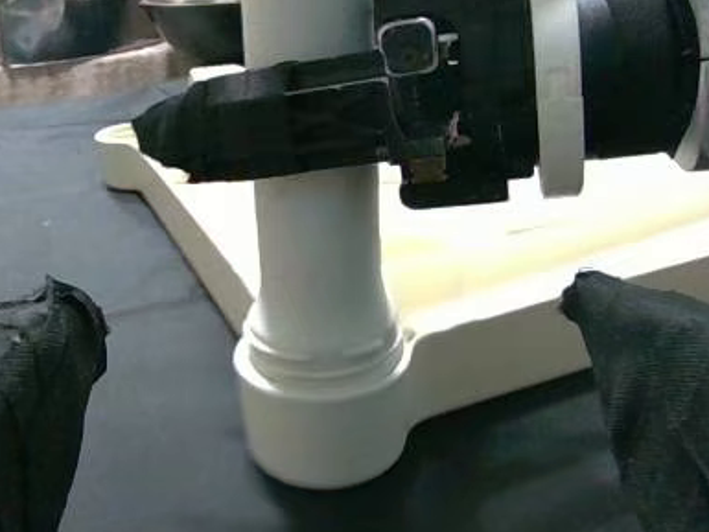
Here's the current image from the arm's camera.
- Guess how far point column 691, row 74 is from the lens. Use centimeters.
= 17.0
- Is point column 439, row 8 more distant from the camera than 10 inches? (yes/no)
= No
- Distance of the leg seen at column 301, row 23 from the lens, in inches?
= 7.1
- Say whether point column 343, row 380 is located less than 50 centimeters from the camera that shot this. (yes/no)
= Yes
